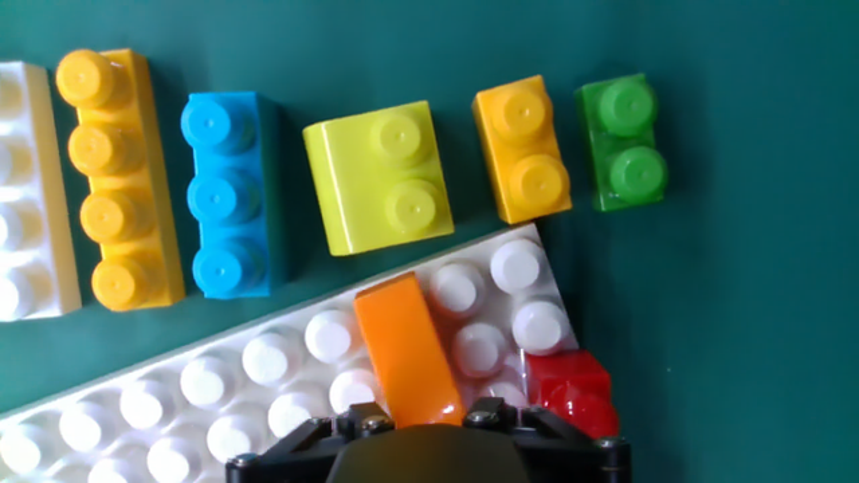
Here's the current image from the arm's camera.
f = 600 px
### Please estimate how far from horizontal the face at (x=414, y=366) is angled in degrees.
About 7°.

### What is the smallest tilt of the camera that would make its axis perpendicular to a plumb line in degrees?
About 84°.

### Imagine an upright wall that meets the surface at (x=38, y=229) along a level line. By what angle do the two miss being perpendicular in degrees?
About 64°.

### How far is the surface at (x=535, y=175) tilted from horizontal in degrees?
About 2°.

